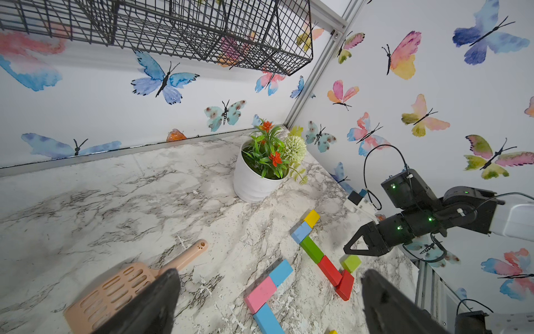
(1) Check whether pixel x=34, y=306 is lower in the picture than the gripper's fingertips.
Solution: Yes.
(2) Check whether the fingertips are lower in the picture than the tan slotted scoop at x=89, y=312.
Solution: No.
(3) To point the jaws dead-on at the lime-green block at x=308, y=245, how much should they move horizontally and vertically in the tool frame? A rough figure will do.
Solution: The sideways and vertical offset from the gripper's axis to the lime-green block at x=308, y=245 is 4 inches to the right and 11 inches down.
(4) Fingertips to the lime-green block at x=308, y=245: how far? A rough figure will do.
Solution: Around 16 inches to the lime-green block at x=308, y=245.
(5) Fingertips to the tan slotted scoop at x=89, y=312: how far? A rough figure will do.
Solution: Around 12 inches to the tan slotted scoop at x=89, y=312.
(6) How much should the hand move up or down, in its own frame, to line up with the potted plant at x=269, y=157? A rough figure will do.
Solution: The gripper's vertical error to the potted plant at x=269, y=157, expressed in its own frame, is 3 inches down.
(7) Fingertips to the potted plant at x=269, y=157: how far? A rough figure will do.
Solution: Around 12 inches to the potted plant at x=269, y=157.
